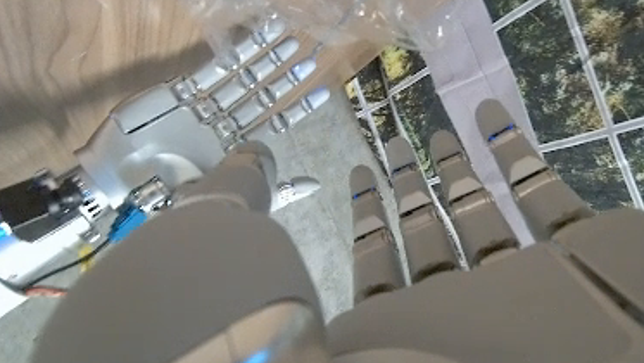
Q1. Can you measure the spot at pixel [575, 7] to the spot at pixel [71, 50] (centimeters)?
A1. 55 centimeters

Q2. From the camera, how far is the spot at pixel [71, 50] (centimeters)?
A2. 28 centimeters

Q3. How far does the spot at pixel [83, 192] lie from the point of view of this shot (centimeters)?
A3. 31 centimeters

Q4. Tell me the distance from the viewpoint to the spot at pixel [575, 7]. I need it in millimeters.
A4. 468 millimeters

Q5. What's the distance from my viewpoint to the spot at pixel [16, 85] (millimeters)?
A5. 296 millimeters

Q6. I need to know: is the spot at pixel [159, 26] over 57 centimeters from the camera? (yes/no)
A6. no

